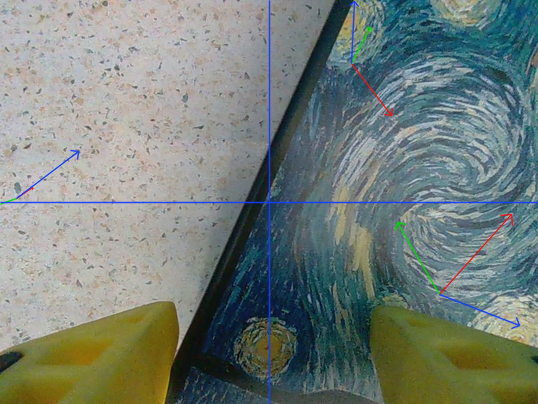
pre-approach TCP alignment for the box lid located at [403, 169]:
right: 3.6 centimetres / up: 3.9 centimetres
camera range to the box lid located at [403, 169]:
9.2 centimetres
